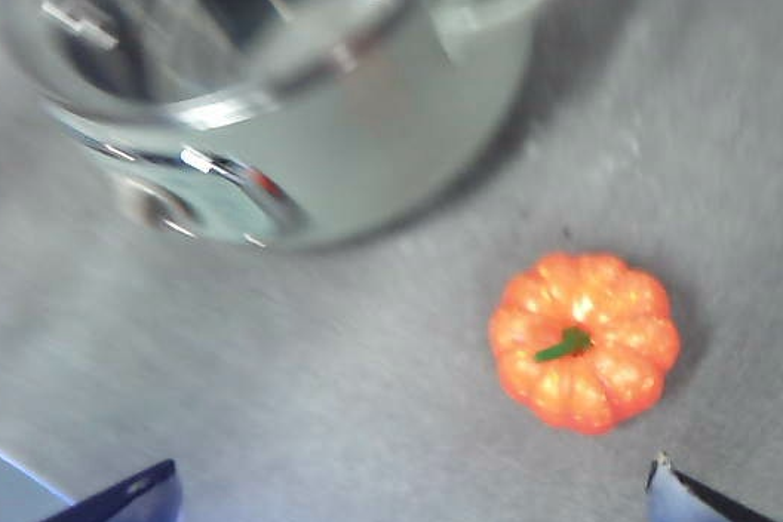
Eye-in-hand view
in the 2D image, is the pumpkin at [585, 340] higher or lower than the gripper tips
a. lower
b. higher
b.
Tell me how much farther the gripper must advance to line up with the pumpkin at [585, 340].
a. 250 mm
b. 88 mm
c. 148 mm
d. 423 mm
c.
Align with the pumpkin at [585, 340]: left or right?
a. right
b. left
a.
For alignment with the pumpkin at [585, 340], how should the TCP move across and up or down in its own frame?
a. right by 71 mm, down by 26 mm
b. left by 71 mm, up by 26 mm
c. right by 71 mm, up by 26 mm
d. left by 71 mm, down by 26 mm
a.
